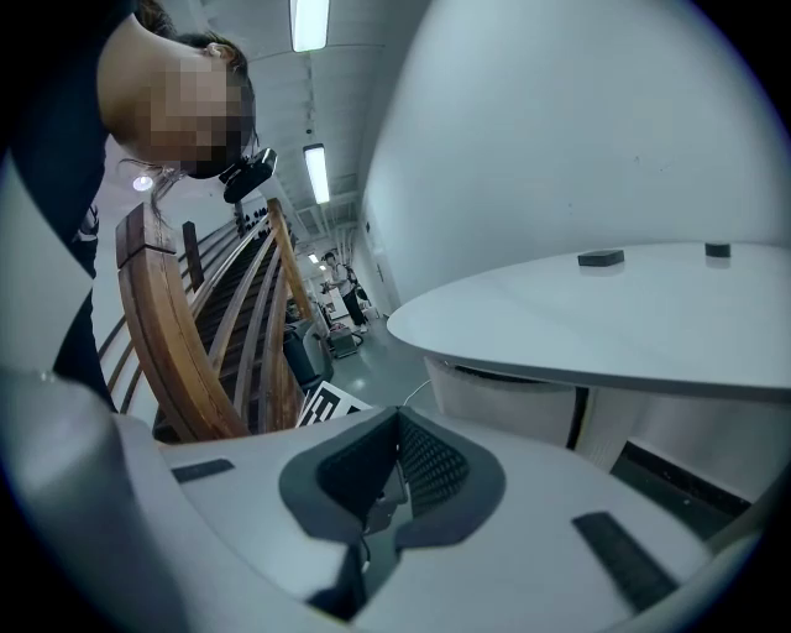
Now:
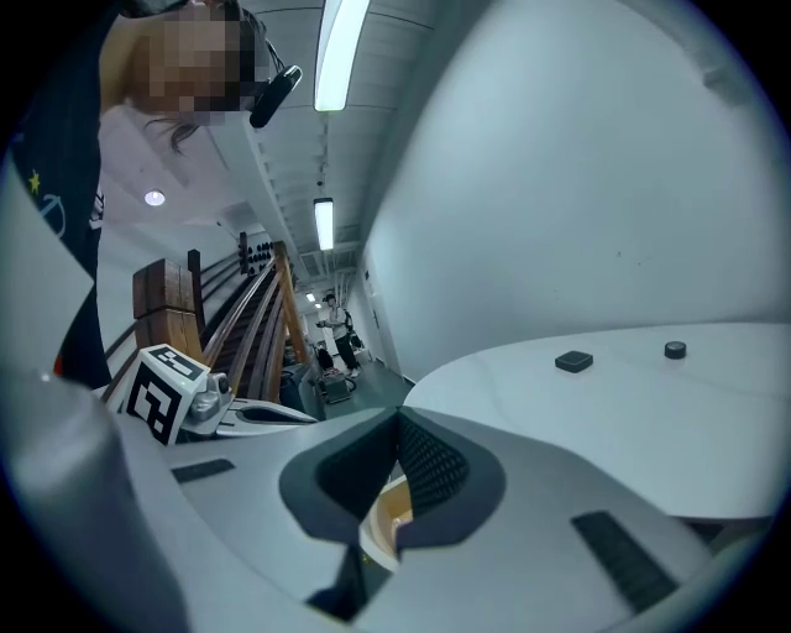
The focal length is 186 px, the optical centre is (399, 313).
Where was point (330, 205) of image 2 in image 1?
[321, 152]
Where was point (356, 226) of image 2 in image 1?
[353, 176]
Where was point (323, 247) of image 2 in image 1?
[319, 201]
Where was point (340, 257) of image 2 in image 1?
[339, 211]
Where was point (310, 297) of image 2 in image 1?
[313, 258]
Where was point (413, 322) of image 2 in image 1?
[416, 268]
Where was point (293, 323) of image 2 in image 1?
[295, 281]
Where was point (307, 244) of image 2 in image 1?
[302, 200]
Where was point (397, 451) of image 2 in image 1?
on the gripper
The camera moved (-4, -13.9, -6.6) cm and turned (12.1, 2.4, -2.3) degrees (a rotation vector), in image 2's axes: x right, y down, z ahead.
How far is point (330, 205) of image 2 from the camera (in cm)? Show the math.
In image 1: (321, 152)
Lens distortion: too large to triangulate
Depth ≈ 173.7 cm
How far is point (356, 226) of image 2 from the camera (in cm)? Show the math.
In image 1: (353, 176)
Lens distortion: too large to triangulate
Depth ≈ 289.9 cm
